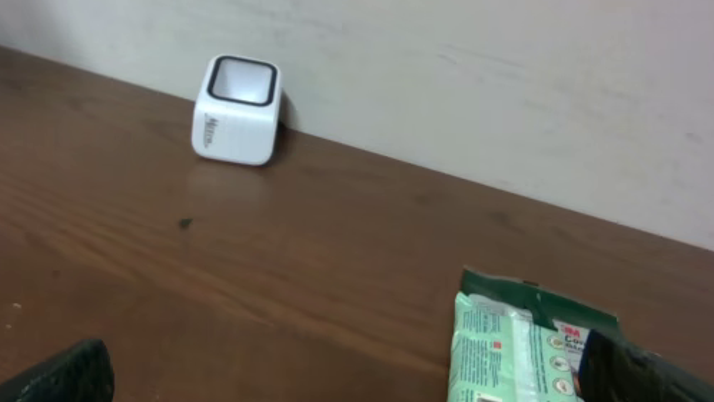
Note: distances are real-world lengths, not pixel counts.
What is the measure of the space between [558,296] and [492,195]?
0.680ft

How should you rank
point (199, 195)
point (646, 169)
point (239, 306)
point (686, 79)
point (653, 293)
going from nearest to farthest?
point (239, 306) < point (199, 195) < point (653, 293) < point (686, 79) < point (646, 169)

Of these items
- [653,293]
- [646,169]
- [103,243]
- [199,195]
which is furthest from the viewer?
[646,169]

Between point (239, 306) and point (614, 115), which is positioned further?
point (614, 115)

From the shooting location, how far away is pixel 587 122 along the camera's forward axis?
1.845 ft

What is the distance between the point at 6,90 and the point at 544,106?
2.119ft

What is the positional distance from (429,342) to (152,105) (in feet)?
1.544

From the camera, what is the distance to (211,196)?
44.8 cm

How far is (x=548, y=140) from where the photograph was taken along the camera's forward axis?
0.582 metres

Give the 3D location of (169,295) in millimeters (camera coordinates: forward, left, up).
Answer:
(326, 134, -68)

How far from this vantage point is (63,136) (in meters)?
0.478

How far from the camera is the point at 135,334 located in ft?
0.956

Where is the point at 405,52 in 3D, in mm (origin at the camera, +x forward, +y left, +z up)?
(564, -58, 179)

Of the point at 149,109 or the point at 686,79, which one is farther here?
the point at 149,109

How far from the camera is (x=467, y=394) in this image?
279 mm

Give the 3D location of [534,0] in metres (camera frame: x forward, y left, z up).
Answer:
(0.514, -0.193, 0.219)

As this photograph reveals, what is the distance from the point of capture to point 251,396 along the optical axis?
0.898 feet

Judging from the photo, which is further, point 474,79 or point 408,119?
point 408,119

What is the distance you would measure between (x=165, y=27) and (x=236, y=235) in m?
0.360

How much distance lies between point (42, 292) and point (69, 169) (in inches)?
6.67

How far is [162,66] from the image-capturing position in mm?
630

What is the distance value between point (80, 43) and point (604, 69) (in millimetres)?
680

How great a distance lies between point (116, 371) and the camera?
0.266m
